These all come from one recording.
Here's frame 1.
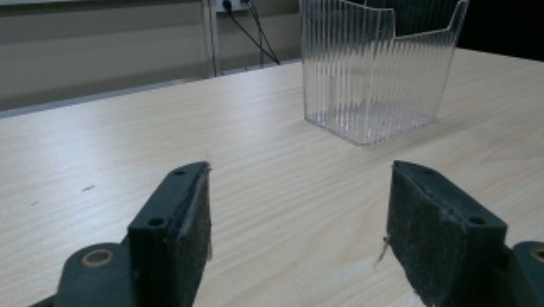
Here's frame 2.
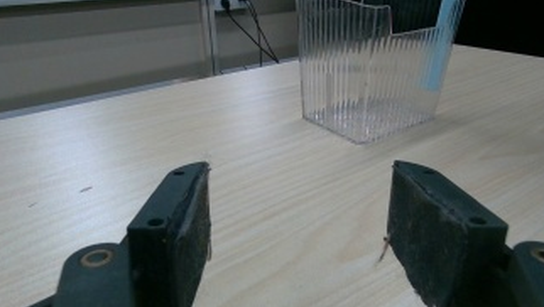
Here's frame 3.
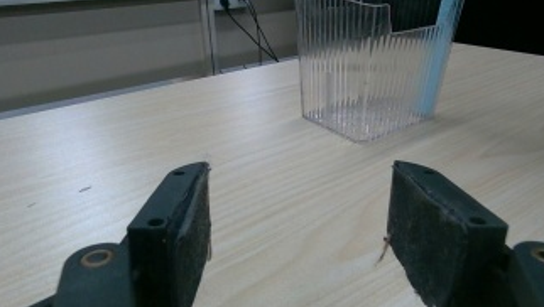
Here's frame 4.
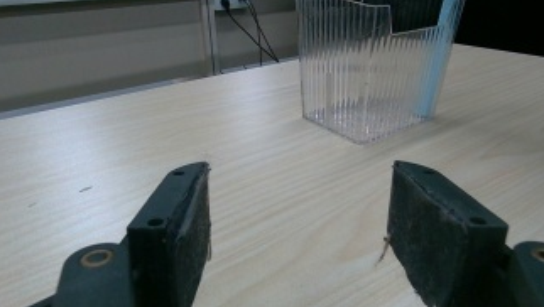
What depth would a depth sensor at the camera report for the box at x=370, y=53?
0.258 m
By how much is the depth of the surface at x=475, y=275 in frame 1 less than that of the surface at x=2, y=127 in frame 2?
0.283 m
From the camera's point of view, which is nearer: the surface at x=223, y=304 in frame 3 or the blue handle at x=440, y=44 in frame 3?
the surface at x=223, y=304 in frame 3
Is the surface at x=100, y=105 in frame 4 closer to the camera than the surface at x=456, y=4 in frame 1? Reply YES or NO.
NO
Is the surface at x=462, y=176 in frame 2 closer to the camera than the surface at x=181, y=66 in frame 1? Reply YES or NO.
YES
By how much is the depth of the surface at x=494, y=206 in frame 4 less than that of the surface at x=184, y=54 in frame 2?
1.381 m
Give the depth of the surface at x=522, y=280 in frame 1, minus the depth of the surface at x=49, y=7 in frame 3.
-1.223 m
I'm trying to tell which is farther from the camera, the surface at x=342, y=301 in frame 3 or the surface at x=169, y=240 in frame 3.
the surface at x=342, y=301 in frame 3
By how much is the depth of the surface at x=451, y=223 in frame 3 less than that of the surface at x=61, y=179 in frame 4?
0.188 m
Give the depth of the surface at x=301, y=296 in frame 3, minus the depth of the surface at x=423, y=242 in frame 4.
0.079 m
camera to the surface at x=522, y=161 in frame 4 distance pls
0.267 m
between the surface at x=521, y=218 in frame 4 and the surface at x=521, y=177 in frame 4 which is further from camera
the surface at x=521, y=177 in frame 4
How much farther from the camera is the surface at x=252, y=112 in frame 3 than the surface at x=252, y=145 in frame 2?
0.065 m
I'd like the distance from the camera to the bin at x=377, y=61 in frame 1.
0.262 m
